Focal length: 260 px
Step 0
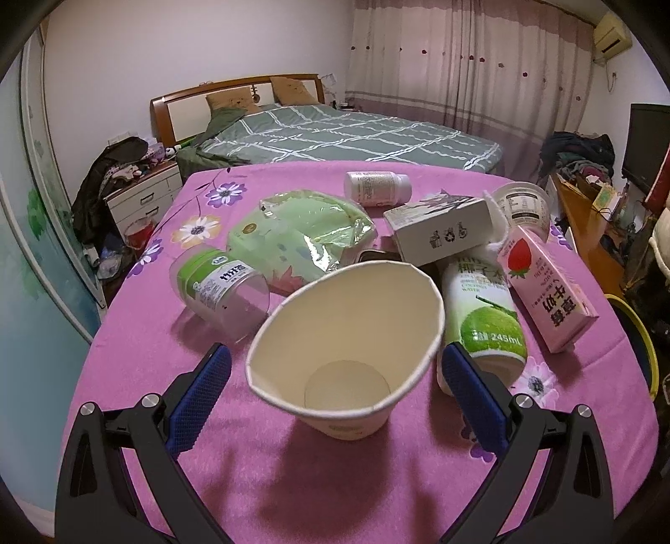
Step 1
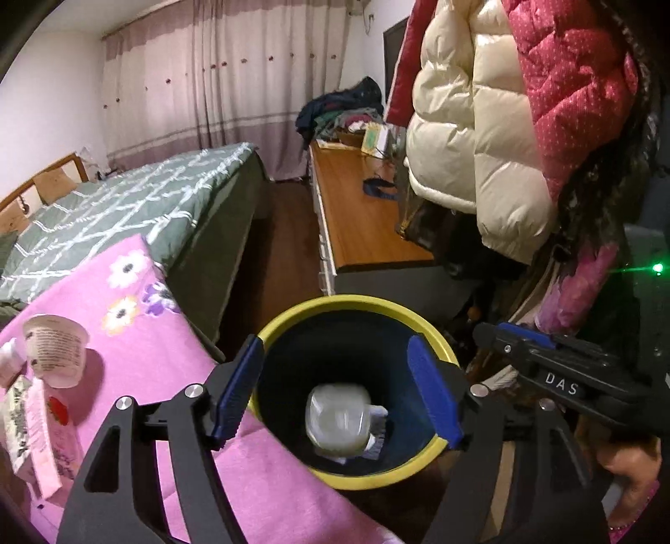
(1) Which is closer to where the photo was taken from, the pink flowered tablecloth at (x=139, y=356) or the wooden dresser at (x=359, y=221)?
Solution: The pink flowered tablecloth.
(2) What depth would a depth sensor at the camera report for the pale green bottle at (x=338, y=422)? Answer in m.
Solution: 0.331 metres.
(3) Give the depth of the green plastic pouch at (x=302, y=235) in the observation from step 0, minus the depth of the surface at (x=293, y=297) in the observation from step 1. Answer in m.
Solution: -1.166 metres.
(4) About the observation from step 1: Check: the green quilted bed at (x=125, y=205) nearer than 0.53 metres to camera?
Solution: No.
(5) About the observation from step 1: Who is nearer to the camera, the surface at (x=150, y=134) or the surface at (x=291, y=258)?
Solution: The surface at (x=291, y=258).
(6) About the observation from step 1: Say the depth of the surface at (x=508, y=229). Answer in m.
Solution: 0.260 metres.
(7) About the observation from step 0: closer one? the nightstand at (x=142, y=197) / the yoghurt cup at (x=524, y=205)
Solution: The yoghurt cup.
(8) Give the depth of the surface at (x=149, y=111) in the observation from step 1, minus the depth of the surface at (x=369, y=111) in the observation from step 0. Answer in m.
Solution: -0.919 metres.
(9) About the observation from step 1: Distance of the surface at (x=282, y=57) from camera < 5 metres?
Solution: Yes.
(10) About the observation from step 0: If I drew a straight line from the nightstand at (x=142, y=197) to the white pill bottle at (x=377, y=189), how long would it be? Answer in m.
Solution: 1.730 metres.
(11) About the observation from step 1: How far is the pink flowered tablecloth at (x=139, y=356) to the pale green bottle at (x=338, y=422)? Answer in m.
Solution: 0.277 metres.
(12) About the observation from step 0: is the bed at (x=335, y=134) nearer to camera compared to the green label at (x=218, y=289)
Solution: No.
